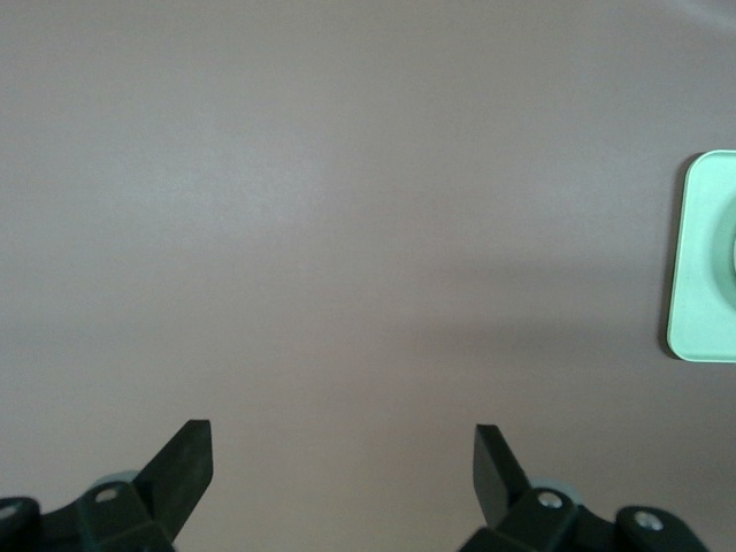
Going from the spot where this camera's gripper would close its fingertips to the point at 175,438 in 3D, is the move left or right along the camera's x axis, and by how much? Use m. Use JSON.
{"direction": "left", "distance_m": 0.050}

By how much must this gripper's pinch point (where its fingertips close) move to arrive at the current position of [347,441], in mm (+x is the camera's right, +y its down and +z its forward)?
(-21, 151, 427)

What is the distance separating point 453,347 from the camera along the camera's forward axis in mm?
577

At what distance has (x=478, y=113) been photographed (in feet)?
1.779

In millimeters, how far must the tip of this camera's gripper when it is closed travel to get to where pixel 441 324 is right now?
421

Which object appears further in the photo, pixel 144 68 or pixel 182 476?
pixel 144 68

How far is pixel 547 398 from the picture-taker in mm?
585

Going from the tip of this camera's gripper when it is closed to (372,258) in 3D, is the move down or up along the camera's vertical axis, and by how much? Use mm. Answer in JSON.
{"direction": "up", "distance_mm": 91}

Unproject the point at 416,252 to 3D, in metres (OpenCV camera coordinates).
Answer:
(0.057, -0.036, 0.562)

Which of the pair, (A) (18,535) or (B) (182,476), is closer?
(A) (18,535)

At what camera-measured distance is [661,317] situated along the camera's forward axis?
1.879 ft

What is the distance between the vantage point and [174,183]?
0.552 m

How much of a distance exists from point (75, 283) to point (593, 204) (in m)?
0.666

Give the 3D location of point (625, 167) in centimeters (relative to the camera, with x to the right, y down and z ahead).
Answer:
(31.5, -14.1, 55.0)

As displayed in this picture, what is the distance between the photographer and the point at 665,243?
0.561 meters

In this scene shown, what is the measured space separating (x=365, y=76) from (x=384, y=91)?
0.097ft

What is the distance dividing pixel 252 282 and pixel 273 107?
0.711ft

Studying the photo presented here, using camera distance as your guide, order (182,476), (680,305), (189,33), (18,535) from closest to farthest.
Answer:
1. (18,535)
2. (182,476)
3. (189,33)
4. (680,305)

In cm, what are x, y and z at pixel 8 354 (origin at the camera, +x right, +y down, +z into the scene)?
(-47.5, 9.7, 57.8)

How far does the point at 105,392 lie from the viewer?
0.584 m

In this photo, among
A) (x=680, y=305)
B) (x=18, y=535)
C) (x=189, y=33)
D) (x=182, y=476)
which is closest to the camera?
(x=18, y=535)

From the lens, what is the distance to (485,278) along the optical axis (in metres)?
0.566

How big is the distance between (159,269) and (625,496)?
68.9cm

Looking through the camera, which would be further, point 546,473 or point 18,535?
point 546,473

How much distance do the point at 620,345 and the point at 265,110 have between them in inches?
21.29

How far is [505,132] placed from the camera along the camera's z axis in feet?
1.788

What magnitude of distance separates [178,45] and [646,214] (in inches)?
24.13
